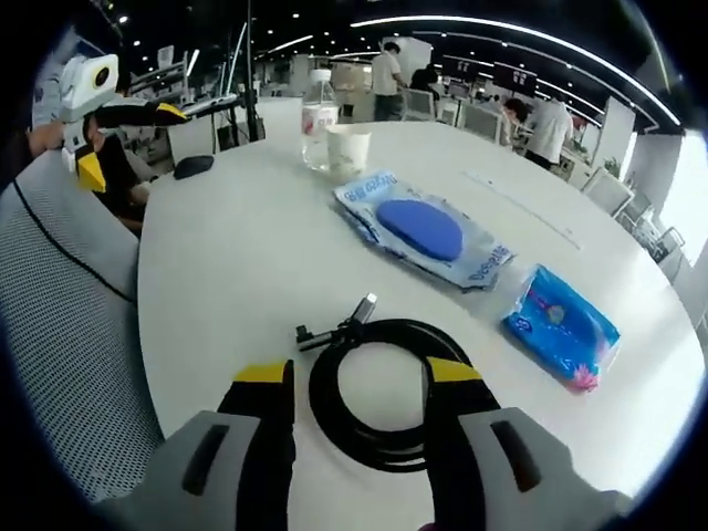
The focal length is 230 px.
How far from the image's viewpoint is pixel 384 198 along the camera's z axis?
0.29 m

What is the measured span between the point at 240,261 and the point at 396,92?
3683mm

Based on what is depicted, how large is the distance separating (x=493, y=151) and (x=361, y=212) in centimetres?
71.1

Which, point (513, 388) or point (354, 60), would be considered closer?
point (513, 388)

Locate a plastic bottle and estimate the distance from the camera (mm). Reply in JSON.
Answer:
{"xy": [320, 116], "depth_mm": 308}

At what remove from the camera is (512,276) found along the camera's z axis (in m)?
0.22

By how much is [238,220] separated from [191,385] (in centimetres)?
20.2

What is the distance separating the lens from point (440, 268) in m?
0.20

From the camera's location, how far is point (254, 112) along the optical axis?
0.69 meters

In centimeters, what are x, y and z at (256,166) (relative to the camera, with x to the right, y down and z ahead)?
(-19.5, -18.2, 39.5)

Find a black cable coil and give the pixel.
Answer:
(377, 433)

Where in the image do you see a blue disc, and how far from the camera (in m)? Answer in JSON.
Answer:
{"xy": [427, 227], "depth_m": 0.248}

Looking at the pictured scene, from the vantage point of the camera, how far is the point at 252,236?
241 millimetres

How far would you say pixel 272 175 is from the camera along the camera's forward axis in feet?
1.18

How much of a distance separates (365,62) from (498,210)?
543.2 cm

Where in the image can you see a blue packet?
[559, 324]

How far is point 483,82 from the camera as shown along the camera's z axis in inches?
83.43

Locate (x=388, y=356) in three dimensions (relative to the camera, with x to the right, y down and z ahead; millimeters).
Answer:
(22, 67, 152)

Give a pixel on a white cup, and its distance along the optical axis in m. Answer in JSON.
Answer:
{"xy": [349, 148], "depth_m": 0.292}

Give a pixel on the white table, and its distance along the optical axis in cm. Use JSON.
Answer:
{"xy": [243, 253], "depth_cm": 21.9}

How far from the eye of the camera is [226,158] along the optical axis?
43.9 centimetres

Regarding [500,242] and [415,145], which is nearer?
[500,242]
